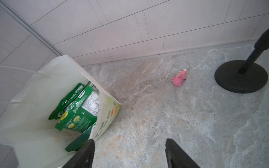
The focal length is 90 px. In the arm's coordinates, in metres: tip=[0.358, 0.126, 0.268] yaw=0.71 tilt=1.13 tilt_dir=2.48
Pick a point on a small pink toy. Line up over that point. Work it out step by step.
Small pink toy: at (179, 78)
Going straight down, the gripper lands at: (161, 156)
Offset right in the image ≈ 0.117 m
Offset up in the image ≈ 0.222 m
Image right, in the arm's axes = (cos(yaw), sin(yaw)) = (cos(0.71), sin(0.71)) = (0.758, 0.652)
Image up, in the arm's axes = (-sin(yaw), cos(yaw)) = (-0.652, 0.758)
Move = offset right × image right + offset up × image up = 0.117 × (0.758, 0.652) + 0.222 × (-0.652, 0.758) = (-0.056, 0.245) m
New position = tip + move = (0.358, 0.126) + (-0.056, 0.245) = (0.302, 0.371) m
Length of the move = √((-0.056)² + 0.245²) = 0.251 m
Lined up before moving (within 0.02 m)? 0.251 ≥ 0.02, so no
